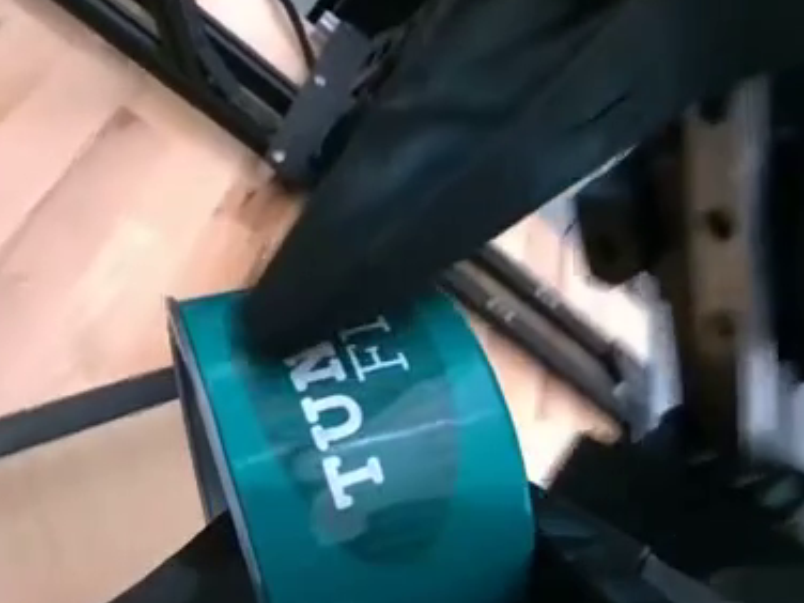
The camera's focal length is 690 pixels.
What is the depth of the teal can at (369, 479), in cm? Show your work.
True size ≈ 3.5 cm
Endpoints: (235, 522), (515, 434)
Apparent size = √((515 − 235)² + (522 − 434)²) = 294 px
Depth = focal length × true size / apparent size = 690 × 3.5 / 294 = 8.2 cm
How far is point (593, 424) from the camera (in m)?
0.657
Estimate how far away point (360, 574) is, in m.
0.078
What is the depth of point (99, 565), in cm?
22.4
